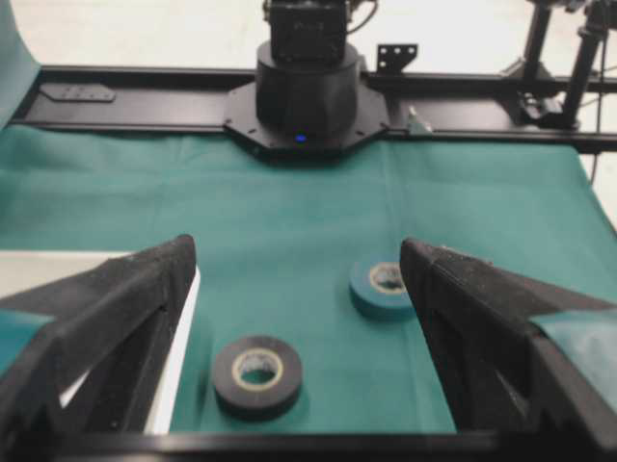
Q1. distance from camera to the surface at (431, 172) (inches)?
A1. around 28.3 inches

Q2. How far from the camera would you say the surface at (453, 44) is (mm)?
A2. around 2604 millimeters

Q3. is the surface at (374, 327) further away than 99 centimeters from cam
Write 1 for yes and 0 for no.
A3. 0

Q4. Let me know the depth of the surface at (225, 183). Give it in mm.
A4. around 691 millimeters

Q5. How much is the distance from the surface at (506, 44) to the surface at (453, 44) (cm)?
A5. around 23.3 centimeters

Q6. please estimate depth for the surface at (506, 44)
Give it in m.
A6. around 2.621 meters

